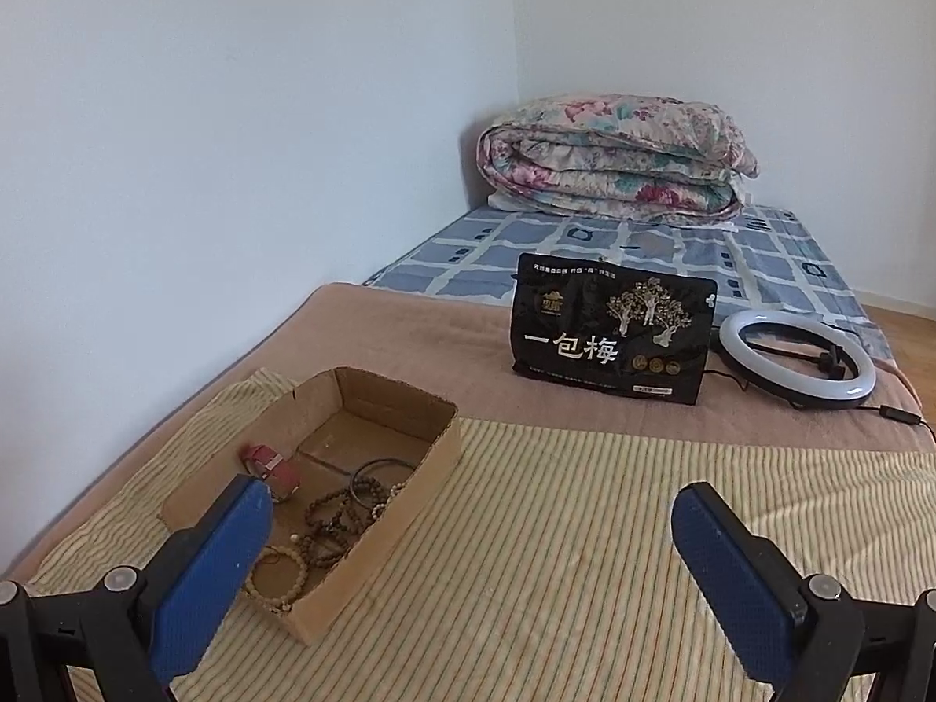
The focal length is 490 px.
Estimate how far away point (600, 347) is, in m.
0.549
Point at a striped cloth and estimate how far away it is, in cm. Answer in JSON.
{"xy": [535, 652], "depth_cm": 29.4}
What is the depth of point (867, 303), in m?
1.403
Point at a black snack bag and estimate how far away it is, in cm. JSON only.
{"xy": [596, 325], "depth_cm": 54.7}
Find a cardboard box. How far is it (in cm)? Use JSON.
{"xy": [347, 417], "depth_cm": 53.2}
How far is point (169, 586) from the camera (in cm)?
6.5
